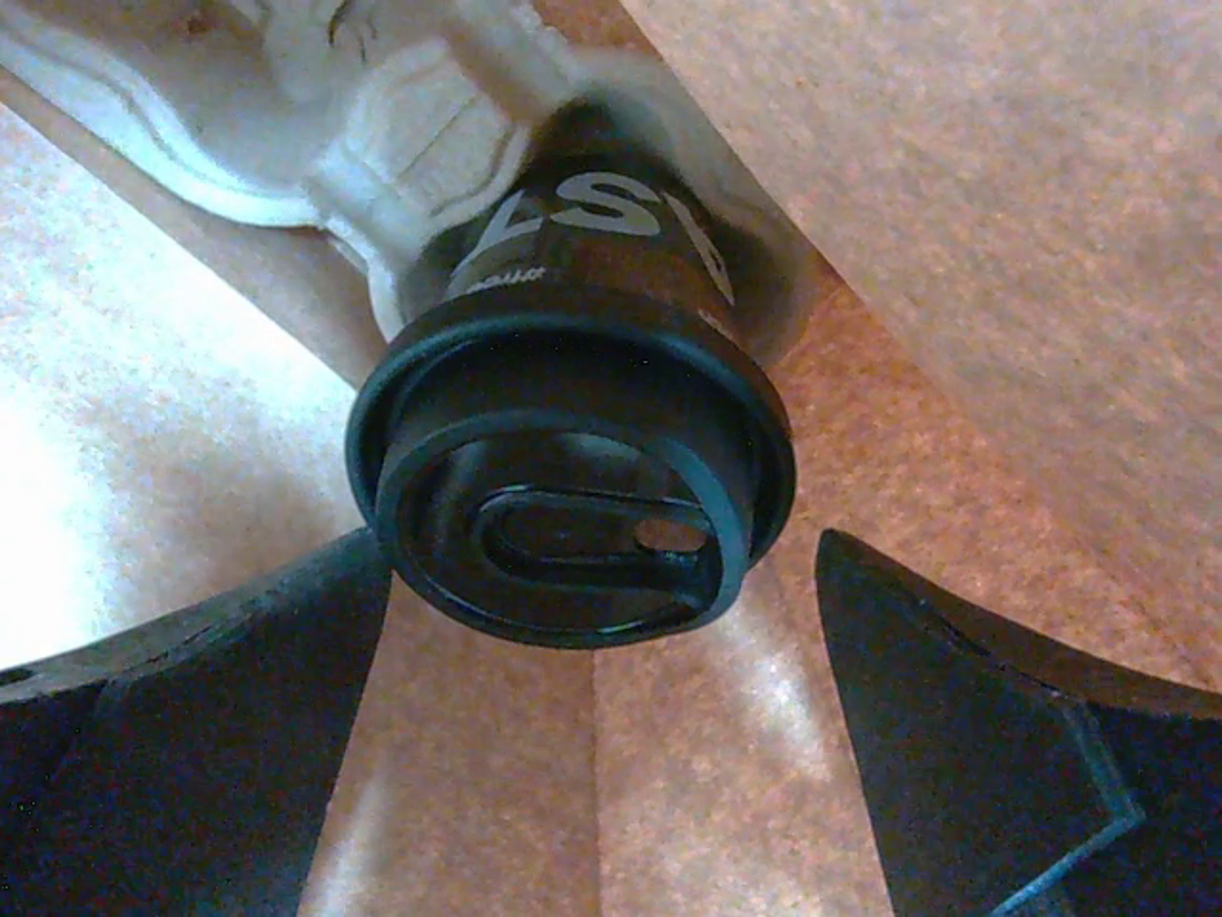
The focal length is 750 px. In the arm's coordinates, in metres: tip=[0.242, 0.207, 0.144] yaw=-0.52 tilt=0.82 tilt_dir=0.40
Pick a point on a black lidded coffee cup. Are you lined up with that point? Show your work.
Black lidded coffee cup: at (573, 478)
Spot straight below the gripper: (599, 548)
Offset right in the picture ≈ -0.013 m
Offset up in the picture ≈ 0.020 m
Picture right, in the arm's axes = (cos(yaw), sin(yaw)) = (cos(-0.52), sin(-0.52)) = (0.868, -0.497)
Picture up, in the arm's axes = (-sin(yaw), cos(yaw)) = (0.497, 0.868)
Move = offset right × picture right + offset up × picture up = -0.013 × (0.868, -0.497) + 0.020 × (0.497, 0.868) = (-0.001, 0.024) m
New position = tip + move = (0.242, 0.207) + (-0.001, 0.024) = (0.241, 0.231) m
Length of the move = √((-0.001)² + 0.024²) = 0.024 m
Lined up (within 0.02 m)? 0.024 ≥ 0.02, so no
